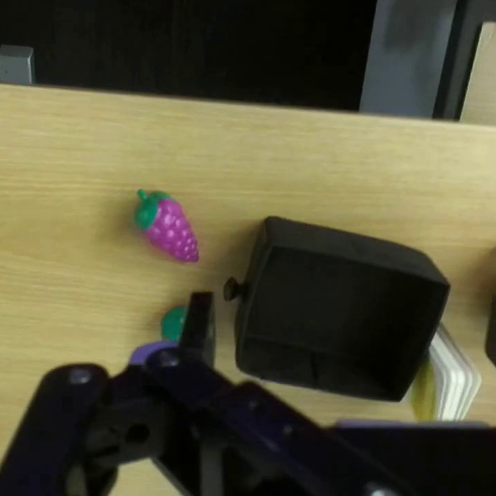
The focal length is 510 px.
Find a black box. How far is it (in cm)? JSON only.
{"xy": [353, 247], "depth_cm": 44.3}
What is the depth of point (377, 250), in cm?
45.4
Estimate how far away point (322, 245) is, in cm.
43.2
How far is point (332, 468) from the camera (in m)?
0.074
